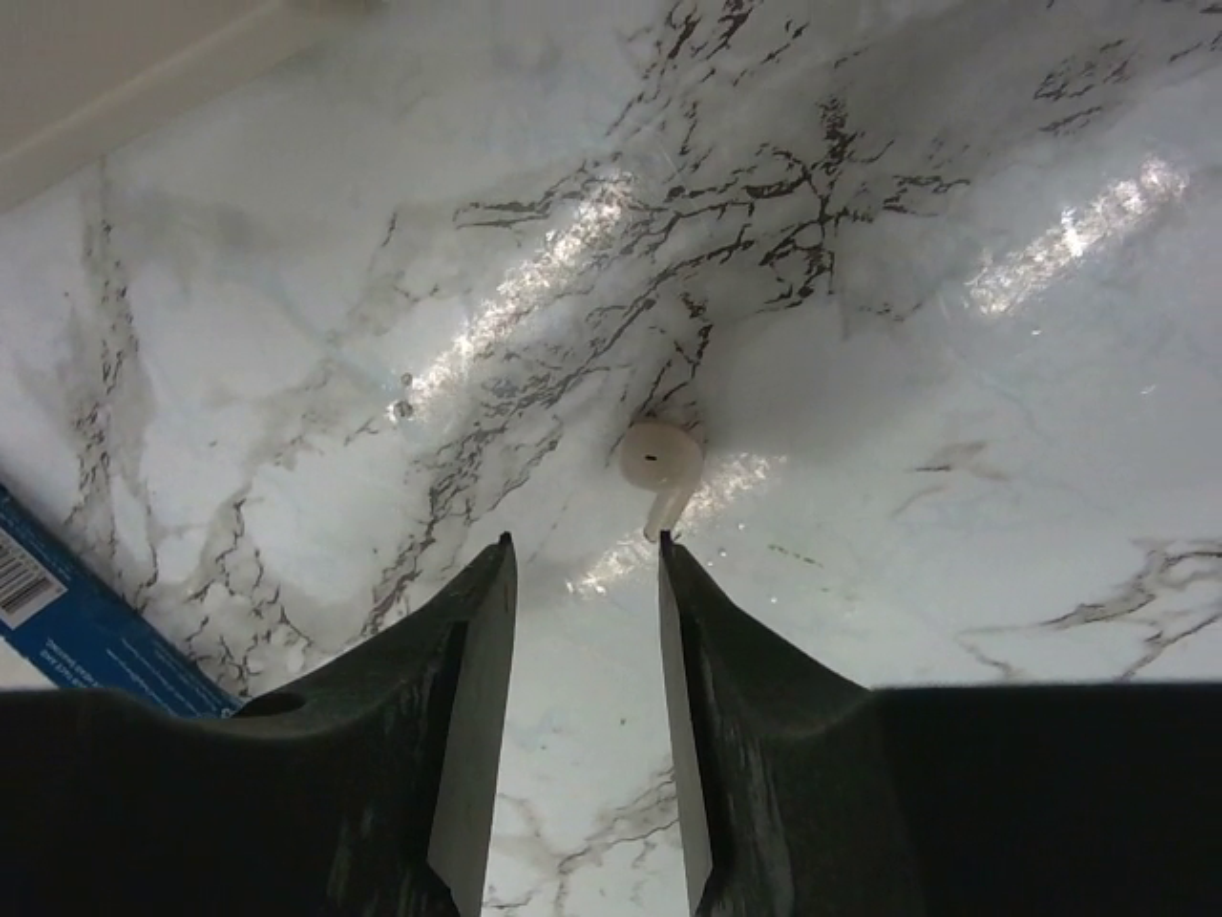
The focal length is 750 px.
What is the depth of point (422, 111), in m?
0.148
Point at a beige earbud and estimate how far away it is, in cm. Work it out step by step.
Pixel: (659, 457)
Endpoints: (631, 481), (699, 481)
Size in pixels = 699 - 631 = 68 px
Actual size ~ 1.6 cm
Distance = focal length * actual size / size in pixels = 750 * 1.6 / 68 = 17.6 cm
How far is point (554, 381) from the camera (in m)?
0.169
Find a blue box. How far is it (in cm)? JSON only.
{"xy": [65, 621], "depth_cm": 21.8}
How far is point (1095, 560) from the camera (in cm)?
16.2
